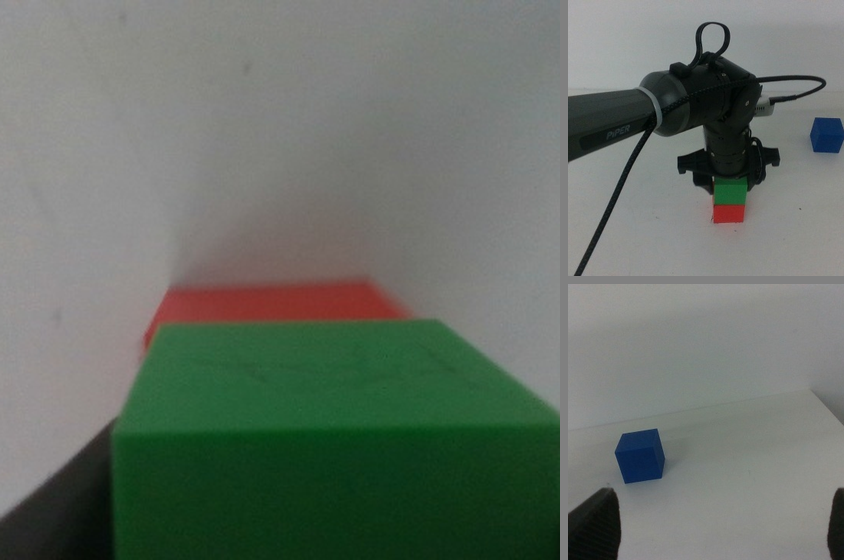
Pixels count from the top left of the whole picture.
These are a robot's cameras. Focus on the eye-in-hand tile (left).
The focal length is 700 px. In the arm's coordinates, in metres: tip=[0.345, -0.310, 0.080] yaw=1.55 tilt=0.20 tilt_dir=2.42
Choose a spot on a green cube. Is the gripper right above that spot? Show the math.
Green cube: at (335, 428)
Where the gripper would land: (274, 358)
Error right in the image ≈ -0.002 m
Error up in the image ≈ 0.020 m (as if seen from straight overhead; perspective puts the point's pixel below the landing spot)
Image right, in the arm's axes = (cos(yaw), sin(yaw)) = (cos(1.55), sin(1.55)) = (0.021, 1.000)
Image up, in the arm's axes = (-sin(yaw), cos(yaw)) = (-1.000, 0.021)
Move = error right × image right + error up × image up = -0.002 × (0.021, 1.000) + 0.020 × (-1.000, 0.021) = (-0.020, -0.002) m
New position = tip + move = (0.345, -0.310) + (-0.020, -0.002) = (0.325, -0.312) m
Distance to move = √((-0.020)² + (-0.002)²) = 0.02010 m
Lined up (within 0.02 m)? 0.02010 ≥ 0.02, so no
